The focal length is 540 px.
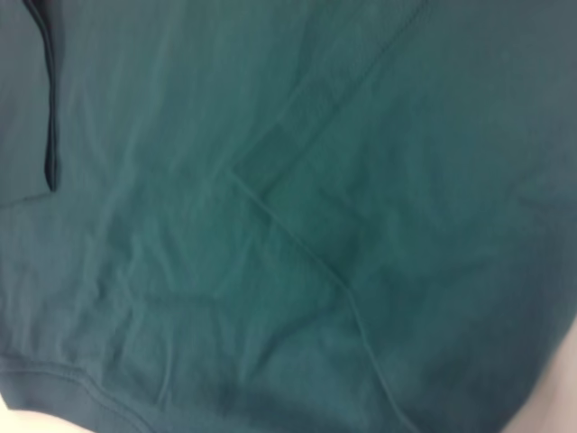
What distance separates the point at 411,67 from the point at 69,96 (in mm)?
225

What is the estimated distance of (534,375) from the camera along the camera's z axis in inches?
7.56

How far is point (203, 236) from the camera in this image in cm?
27.7

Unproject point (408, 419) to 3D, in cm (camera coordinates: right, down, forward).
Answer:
(4.4, 7.8, 21.3)

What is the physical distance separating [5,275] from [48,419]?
3.86 inches

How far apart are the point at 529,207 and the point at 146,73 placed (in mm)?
220

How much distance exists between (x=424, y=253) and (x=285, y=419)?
0.095m

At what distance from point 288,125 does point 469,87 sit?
84 mm

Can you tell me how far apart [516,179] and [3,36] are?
14.45 inches

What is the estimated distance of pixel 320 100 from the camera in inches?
9.84

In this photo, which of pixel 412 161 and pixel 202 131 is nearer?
pixel 412 161

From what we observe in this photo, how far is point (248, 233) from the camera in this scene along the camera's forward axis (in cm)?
26.3

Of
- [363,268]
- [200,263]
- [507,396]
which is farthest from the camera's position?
[200,263]

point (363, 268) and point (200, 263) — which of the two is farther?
point (200, 263)

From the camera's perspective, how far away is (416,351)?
21.4cm

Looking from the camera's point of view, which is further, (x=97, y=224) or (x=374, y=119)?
(x=97, y=224)

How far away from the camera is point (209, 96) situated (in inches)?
11.28

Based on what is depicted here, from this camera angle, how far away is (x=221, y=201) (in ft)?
0.898

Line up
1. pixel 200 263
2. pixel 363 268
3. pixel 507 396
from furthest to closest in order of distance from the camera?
pixel 200 263
pixel 363 268
pixel 507 396

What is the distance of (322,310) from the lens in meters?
0.238

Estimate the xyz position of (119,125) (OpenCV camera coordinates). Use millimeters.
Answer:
(-102, -54, 321)

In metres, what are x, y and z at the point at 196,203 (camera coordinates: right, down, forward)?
(-0.051, -0.008, 0.282)

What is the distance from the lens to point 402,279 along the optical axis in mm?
221
